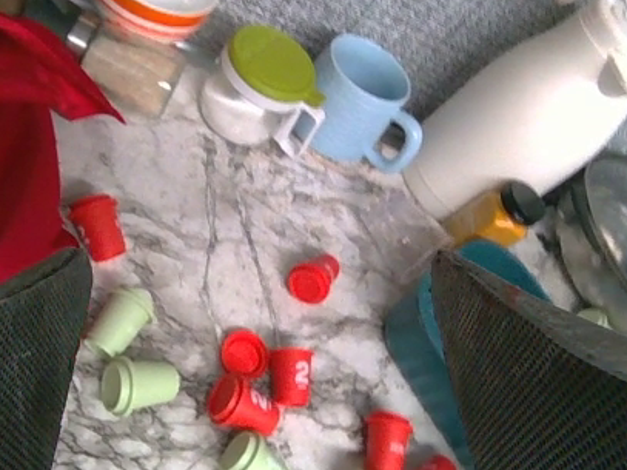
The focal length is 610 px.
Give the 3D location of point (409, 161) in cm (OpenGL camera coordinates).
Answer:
(9.1, 7.2, -58.7)

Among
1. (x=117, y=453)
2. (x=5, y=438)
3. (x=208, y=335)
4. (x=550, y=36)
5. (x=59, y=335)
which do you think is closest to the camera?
(x=5, y=438)

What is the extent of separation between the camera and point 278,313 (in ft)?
1.610

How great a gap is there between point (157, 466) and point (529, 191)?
400 mm

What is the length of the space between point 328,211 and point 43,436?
1.533ft

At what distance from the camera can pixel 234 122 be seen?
1.748 feet

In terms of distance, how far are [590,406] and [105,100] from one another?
445 mm

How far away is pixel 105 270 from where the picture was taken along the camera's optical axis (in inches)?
16.80

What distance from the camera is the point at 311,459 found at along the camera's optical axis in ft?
1.464

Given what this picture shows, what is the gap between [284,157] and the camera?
0.580 meters

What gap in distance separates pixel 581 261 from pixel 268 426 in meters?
0.434

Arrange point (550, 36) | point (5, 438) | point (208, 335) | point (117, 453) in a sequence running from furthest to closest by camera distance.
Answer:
point (550, 36)
point (208, 335)
point (117, 453)
point (5, 438)

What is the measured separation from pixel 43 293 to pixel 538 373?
90mm

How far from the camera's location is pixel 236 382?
40.5cm

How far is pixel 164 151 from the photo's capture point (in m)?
0.505

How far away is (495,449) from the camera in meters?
0.115

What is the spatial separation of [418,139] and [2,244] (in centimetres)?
38.2

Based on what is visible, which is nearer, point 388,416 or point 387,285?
point 388,416

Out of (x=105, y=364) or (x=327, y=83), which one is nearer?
(x=105, y=364)

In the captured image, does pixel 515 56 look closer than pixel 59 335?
No

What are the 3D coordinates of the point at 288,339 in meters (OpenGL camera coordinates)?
(-0.020, -0.082, -0.484)

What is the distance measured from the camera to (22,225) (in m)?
0.331

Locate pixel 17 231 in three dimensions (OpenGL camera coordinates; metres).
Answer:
(-0.166, 0.001, -0.326)
